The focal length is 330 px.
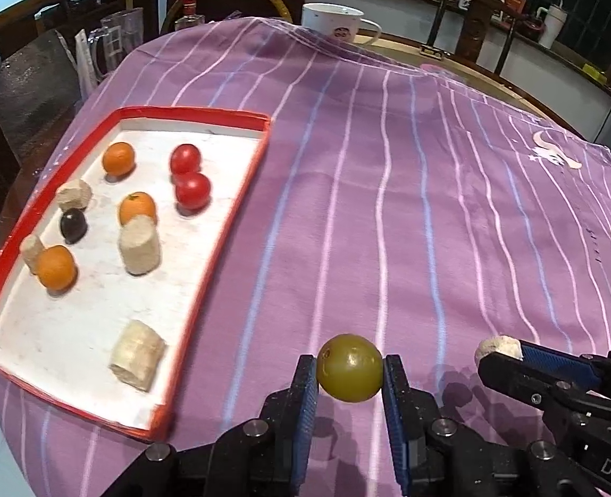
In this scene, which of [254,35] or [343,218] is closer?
[343,218]

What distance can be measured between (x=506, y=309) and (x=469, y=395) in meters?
0.09

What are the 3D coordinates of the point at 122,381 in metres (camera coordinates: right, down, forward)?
(-0.120, 0.080, 0.173)

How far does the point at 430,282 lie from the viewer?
23.9 cm

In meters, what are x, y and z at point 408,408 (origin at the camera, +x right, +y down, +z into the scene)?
(0.028, 0.045, 0.080)

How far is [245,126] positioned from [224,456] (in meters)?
0.32

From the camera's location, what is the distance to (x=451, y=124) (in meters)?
0.39

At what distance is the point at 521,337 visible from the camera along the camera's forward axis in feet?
0.67

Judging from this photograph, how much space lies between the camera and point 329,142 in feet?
1.09

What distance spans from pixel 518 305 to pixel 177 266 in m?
0.28

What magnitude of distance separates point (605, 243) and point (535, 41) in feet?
4.88

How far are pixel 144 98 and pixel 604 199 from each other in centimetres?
72.7

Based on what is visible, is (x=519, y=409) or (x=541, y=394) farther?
(x=519, y=409)

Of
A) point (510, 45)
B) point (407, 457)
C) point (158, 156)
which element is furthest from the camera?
point (510, 45)

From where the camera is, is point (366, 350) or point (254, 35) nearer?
point (366, 350)

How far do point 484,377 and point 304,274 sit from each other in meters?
0.14

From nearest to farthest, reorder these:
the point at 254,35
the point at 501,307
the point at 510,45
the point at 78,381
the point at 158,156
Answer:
the point at 78,381
the point at 501,307
the point at 158,156
the point at 254,35
the point at 510,45

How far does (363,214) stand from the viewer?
10.94 inches

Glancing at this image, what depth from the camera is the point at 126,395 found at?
0.550ft

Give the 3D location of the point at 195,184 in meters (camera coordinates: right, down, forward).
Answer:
(-0.089, -0.051, 0.249)

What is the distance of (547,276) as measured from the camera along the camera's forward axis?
0.26m

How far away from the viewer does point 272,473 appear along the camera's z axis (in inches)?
2.49

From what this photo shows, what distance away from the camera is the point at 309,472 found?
152 millimetres
